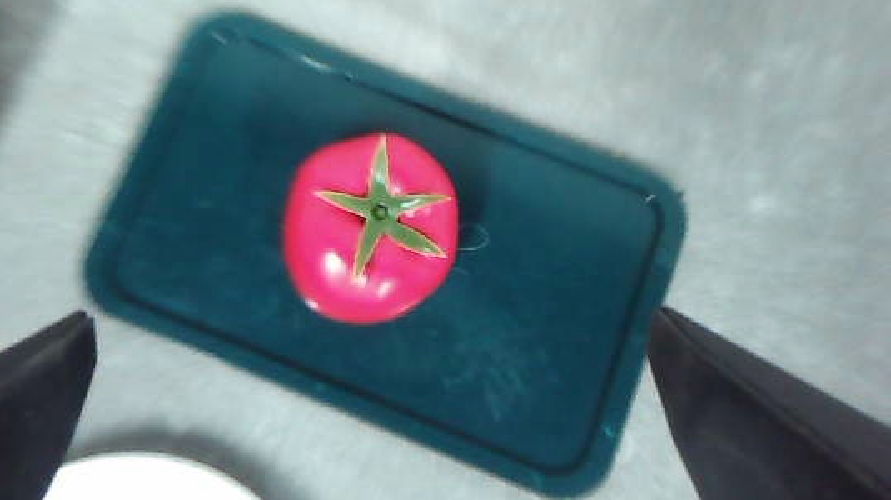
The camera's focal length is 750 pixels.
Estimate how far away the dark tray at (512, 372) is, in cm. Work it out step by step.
Actual span ≈ 16.0 cm
Edge pixels: (331, 403), (455, 97)
Span in pixels = √((455 - 331)² + (403 - 97)²) = 330 px
Depth = focal length × actual span / span in pixels = 750 × 16.0 / 330 = 36.4 cm
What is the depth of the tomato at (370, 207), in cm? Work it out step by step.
Actual span ≈ 7.8 cm
Edge pixels: (370, 135), (370, 322)
Span in pixels = 322 - 135 = 187 px
Depth = focal length × actual span / span in pixels = 750 × 7.8 / 187 = 31.3 cm
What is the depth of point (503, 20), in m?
0.394
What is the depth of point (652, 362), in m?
0.124
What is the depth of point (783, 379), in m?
0.095
